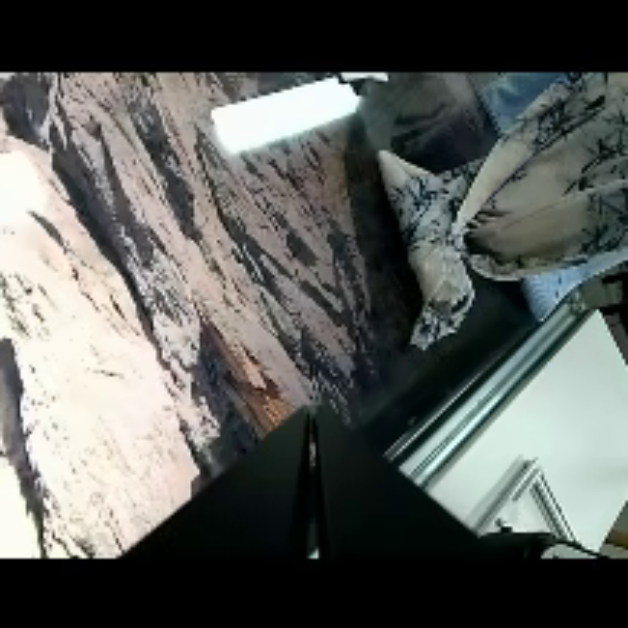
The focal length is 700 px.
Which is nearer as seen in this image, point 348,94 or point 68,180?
point 68,180

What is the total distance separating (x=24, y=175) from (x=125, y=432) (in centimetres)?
22.7

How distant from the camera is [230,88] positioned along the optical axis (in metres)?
0.751

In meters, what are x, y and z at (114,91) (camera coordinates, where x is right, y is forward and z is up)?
(-0.187, 0.648, 0.209)

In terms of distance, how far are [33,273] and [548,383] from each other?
696 millimetres

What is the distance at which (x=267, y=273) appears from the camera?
71.3 centimetres

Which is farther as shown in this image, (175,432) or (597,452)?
(597,452)

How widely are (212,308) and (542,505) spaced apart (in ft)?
1.658

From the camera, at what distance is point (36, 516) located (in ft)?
1.631

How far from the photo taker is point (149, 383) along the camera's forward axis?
590mm

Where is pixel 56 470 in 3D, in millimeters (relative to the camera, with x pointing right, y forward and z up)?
(-195, 518, -118)

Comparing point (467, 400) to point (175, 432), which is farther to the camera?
point (467, 400)

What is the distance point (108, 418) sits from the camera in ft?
1.829

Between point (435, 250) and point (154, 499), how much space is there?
43.4cm

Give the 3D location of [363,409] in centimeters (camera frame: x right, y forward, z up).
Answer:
(5.3, 75.2, -10.4)

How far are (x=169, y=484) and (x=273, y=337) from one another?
0.188 metres

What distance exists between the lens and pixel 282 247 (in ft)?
2.417

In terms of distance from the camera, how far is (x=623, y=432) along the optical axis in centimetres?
107.2

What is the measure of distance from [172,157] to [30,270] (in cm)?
19.2

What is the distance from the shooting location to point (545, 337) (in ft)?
3.296

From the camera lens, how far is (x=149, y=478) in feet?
1.852
